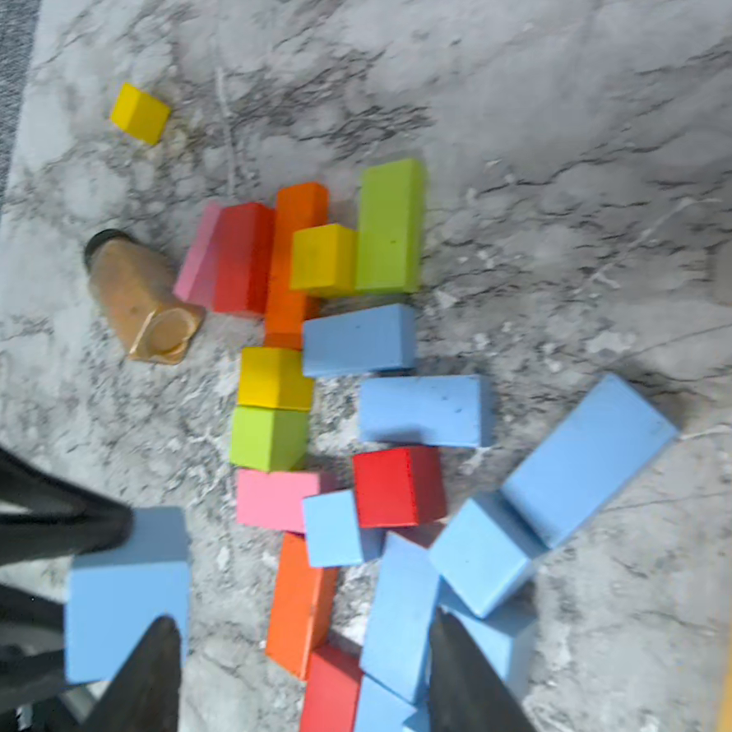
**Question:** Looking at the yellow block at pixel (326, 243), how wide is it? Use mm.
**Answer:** I'd put it at 35 mm.

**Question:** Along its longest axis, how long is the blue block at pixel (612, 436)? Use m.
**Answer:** Probably 0.060 m.

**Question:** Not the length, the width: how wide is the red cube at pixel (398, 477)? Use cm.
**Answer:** Somewhere near 3.9 cm.

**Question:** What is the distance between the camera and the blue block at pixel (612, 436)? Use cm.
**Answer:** It's roughly 20.0 cm from the lens.

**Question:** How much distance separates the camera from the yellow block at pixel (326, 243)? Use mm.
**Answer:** I'd estimate 282 mm.

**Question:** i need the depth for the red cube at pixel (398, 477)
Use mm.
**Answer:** Somewhere near 239 mm.

